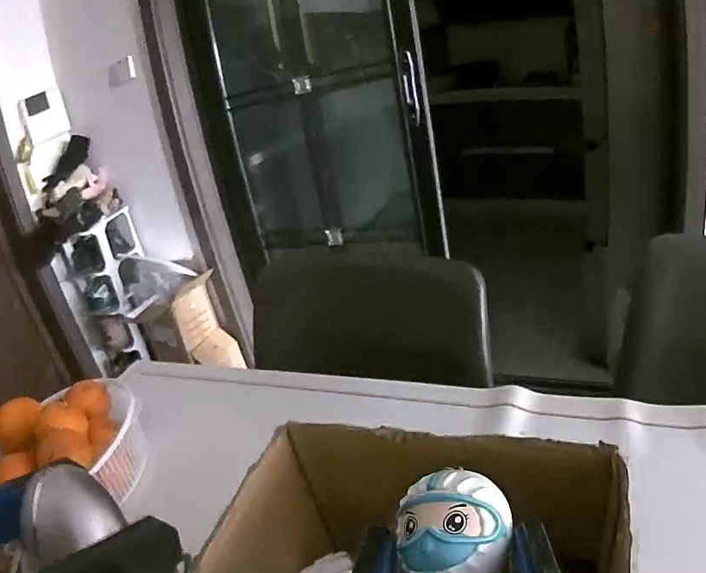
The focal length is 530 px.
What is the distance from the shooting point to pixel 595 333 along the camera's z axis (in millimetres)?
1622

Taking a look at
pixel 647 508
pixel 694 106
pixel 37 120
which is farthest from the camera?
pixel 37 120

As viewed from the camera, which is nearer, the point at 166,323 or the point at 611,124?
the point at 611,124

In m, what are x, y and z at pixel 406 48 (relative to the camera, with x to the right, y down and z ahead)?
(0.115, -0.658, 1.346)

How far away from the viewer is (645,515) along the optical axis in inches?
14.86

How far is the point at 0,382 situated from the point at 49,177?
2.662 ft

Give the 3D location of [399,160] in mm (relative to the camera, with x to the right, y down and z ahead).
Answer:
(125, -374, 1530)

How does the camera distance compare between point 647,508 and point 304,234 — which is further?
point 304,234

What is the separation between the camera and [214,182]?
5.918ft

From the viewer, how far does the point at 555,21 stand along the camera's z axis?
261.5cm

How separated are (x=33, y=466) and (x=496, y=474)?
1.629ft

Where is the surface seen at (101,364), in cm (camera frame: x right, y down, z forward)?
(-109.4, 27.6, 209.0)

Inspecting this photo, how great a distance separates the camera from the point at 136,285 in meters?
1.855

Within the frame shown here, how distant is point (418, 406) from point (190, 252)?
1.496 meters

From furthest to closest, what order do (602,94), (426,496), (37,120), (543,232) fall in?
(543,232), (37,120), (602,94), (426,496)

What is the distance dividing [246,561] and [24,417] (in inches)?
18.73

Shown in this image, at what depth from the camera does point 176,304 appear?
5.879ft

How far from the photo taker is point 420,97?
54.99 inches

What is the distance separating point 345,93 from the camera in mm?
1503

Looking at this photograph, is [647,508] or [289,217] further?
[289,217]

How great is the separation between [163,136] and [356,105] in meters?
0.677

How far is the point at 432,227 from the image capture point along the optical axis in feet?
5.135

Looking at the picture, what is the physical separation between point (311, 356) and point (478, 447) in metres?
0.461
